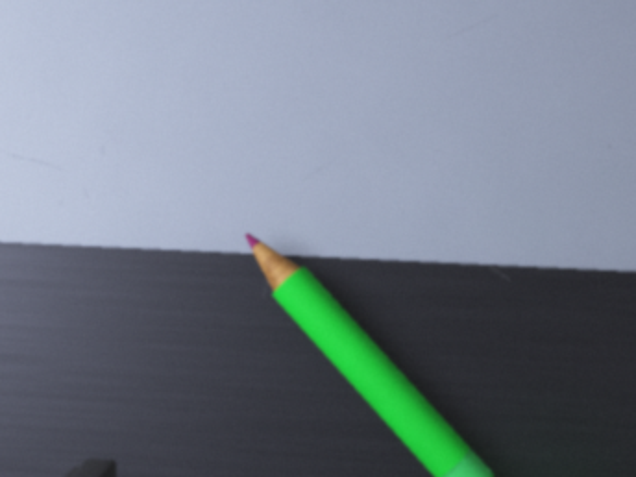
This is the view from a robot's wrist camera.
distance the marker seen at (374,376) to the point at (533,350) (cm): 6.3
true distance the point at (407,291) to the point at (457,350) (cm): 2.9
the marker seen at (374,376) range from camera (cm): 30.5
